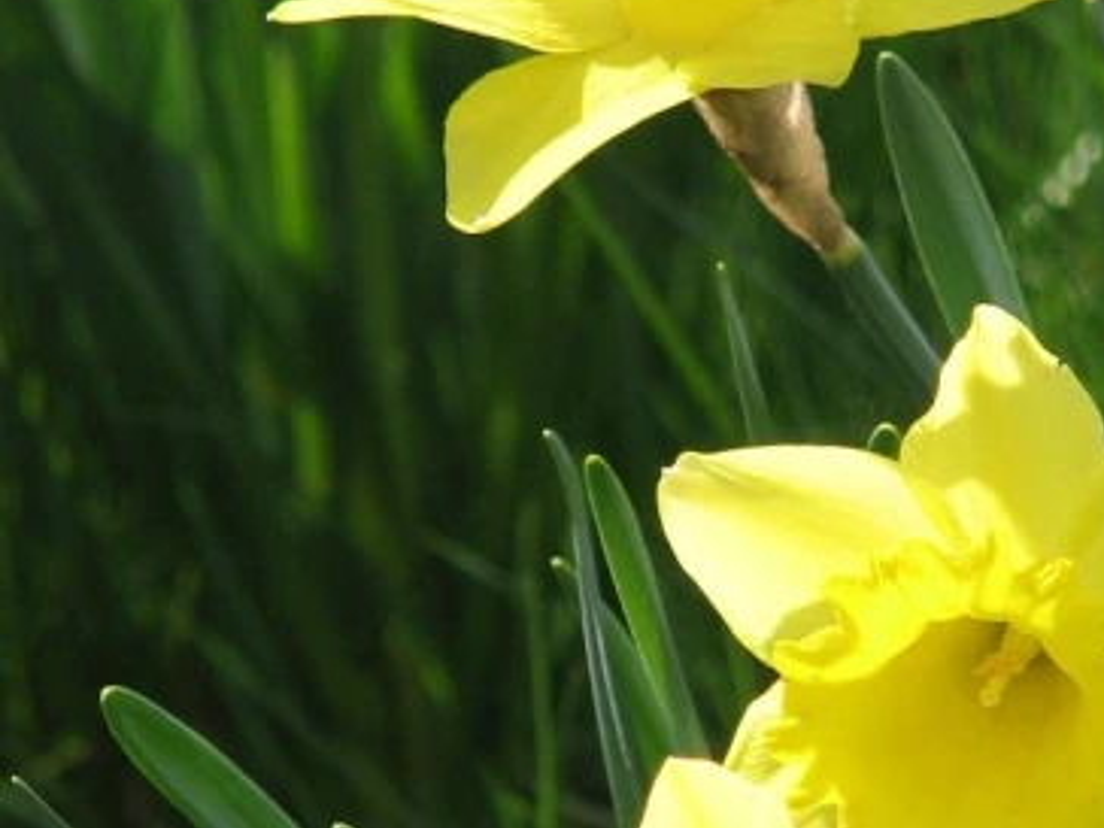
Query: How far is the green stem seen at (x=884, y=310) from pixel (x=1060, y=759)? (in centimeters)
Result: about 6.4 centimeters
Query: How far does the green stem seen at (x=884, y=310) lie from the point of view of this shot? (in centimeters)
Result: about 48.0 centimeters
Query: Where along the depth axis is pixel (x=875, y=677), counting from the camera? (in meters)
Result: about 0.444 meters
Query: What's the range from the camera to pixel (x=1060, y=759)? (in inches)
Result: about 17.4 inches
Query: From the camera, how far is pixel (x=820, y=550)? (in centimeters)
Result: about 45.6 centimeters
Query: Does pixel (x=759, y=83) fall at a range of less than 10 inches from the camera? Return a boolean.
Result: false
